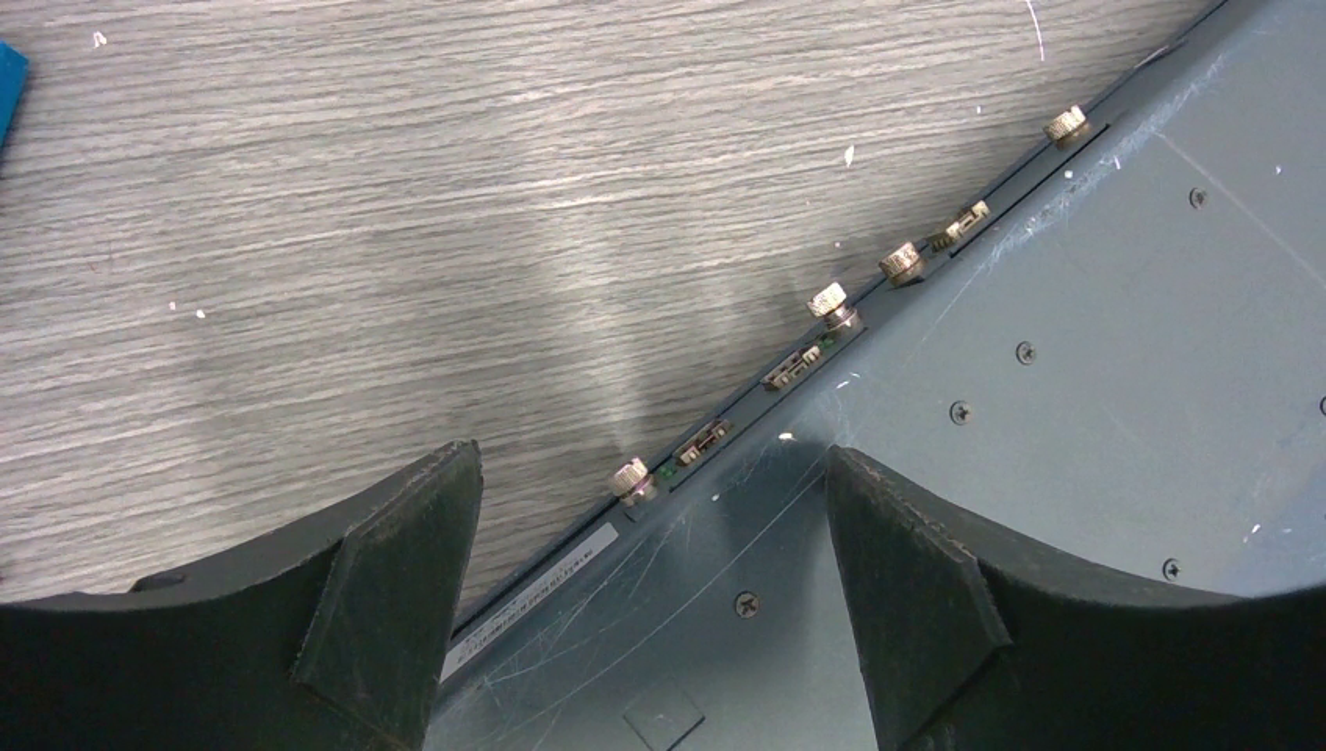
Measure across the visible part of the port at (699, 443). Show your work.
Actual span ~ 1.5 cm
Edges: (678, 462), (726, 421)
Apparent span = sqrt((726 - 678)**2 + (462 - 421)**2) = 63 px
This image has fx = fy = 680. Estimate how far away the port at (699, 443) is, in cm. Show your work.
Distance from the camera = focal length * actual span / apparent span = 680 * 1.5 / 63 = 16.2 cm
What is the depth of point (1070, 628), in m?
0.061
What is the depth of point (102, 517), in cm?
16.3
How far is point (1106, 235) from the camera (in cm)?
17.3
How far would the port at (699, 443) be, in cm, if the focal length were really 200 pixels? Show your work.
Distance from the camera = focal length * actual span / apparent span = 200 * 1.5 / 63 = 4.8 cm
